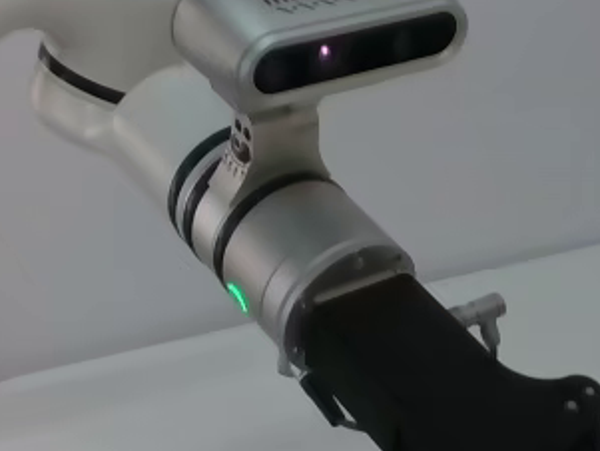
<question>Distance from camera: which is greater, the point at [256, 272] or the point at [511, 178]?</question>
<answer>The point at [511, 178].</answer>
<question>Can you estimate how far the point at [321, 242] is from the point at [108, 242] in millimetres? Roughly is fine. Write numbers in words.</question>
<answer>Four hundred sixty-two millimetres.</answer>
<question>How far back from the lens is the point at [138, 430] in millimetres? Roughly is fine. Write numbers in words.</question>
<answer>Seven hundred six millimetres.</answer>
<question>Kindly provide the distance between the point at [593, 420] and the point at [397, 168]. Measure in millimetres. Roughly is fine. Write numbers in words.</question>
<answer>Five hundred twenty-six millimetres.</answer>
<question>Please verify whether the lens is less than 460 millimetres from the point at [108, 242].</question>
<answer>No.</answer>
